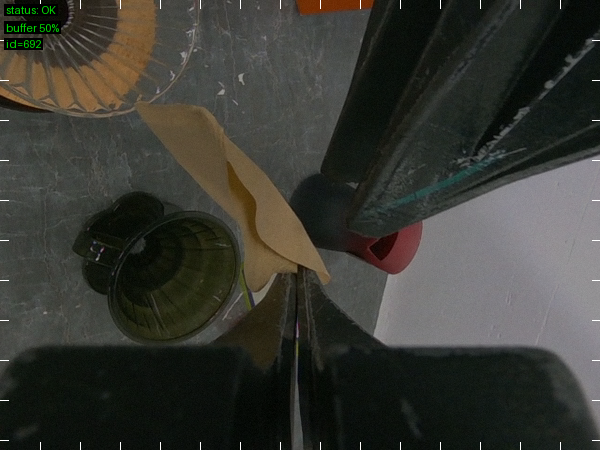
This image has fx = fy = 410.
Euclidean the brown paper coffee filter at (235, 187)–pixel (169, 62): 10 cm
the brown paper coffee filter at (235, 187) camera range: 14 cm
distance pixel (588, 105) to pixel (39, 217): 33 cm
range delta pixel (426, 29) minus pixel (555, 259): -43 cm
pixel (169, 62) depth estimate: 20 cm
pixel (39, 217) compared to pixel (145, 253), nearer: Pixel (39, 217)
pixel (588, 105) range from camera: 9 cm
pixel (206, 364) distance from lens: 3 cm
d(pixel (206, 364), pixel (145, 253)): 35 cm
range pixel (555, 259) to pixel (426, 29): 54 cm
